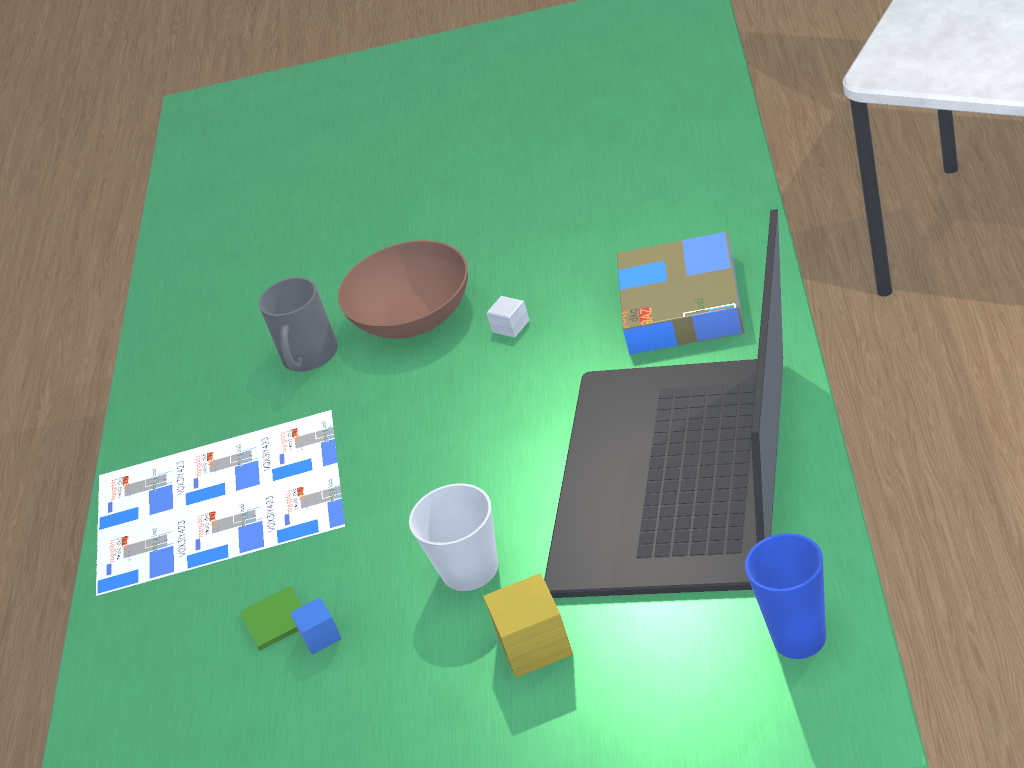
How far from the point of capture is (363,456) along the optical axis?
227.1cm

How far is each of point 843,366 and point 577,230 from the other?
41.38 inches

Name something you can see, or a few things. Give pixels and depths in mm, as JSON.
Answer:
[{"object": "mug", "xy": [298, 324], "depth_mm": 2371}, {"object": "cube", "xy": [507, 316], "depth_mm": 2350}]

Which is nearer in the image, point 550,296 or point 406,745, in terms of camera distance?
point 406,745

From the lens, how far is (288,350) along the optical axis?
2354 millimetres

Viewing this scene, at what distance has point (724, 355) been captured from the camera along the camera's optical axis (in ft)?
7.399

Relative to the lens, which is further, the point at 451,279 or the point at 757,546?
the point at 451,279

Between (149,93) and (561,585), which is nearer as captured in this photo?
(561,585)

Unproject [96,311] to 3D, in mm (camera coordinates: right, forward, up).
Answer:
(-883, 4088, 154)

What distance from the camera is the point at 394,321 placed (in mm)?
2446

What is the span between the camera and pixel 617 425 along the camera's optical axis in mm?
2190

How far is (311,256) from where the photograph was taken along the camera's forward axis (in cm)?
260.4

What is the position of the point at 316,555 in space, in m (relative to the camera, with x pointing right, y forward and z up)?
(-0.220, 2.163, -0.193)

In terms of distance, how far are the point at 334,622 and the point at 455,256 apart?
0.594 m

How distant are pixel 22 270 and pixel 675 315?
239.0cm

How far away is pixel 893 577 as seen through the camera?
119.00 inches

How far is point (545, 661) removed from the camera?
6.421ft

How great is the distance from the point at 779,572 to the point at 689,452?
0.885 feet
